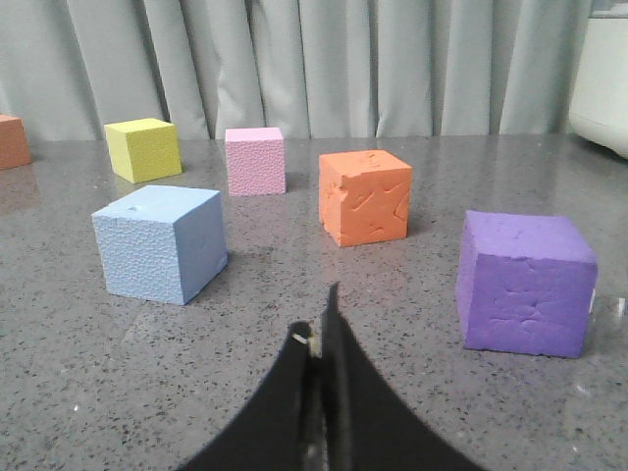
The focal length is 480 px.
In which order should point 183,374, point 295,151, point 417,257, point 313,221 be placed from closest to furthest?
point 183,374 < point 417,257 < point 313,221 < point 295,151

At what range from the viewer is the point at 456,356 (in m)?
0.26

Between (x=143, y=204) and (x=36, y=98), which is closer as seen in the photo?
(x=143, y=204)

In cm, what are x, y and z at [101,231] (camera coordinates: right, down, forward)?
(-13.5, 0.4, 31.4)

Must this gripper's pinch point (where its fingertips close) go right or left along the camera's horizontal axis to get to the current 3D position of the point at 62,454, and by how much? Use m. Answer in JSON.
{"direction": "left", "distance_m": 0.110}

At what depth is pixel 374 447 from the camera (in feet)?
0.21

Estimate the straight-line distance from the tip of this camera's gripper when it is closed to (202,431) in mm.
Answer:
130

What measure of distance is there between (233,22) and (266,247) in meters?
0.43

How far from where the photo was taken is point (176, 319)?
0.30 metres

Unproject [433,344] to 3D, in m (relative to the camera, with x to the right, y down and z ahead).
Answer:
(0.068, 0.068, 0.272)

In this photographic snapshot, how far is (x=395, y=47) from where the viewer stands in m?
0.69

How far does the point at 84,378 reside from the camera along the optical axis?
254 mm

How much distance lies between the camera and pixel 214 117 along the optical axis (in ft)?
2.50

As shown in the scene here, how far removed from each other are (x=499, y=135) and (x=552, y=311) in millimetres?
541

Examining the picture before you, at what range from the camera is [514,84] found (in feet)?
2.31

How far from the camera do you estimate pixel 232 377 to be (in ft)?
0.82

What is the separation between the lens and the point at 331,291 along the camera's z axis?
14.2cm

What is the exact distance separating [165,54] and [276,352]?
0.58m

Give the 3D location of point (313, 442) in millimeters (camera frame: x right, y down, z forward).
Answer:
(0, 34, 76)

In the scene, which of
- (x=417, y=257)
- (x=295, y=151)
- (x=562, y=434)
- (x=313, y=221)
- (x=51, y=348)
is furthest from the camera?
(x=295, y=151)

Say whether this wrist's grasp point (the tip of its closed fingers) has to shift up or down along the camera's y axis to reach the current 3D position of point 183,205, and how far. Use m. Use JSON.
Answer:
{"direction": "up", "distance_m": 0.044}

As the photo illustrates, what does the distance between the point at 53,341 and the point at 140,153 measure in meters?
0.31

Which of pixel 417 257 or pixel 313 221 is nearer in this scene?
pixel 417 257

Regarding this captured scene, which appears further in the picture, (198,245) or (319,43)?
(319,43)

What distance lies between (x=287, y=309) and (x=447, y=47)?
0.54 meters

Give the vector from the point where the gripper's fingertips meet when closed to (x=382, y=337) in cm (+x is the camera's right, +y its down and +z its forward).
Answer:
(3.8, 3.3, 16.3)

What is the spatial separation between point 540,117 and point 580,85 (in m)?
0.11
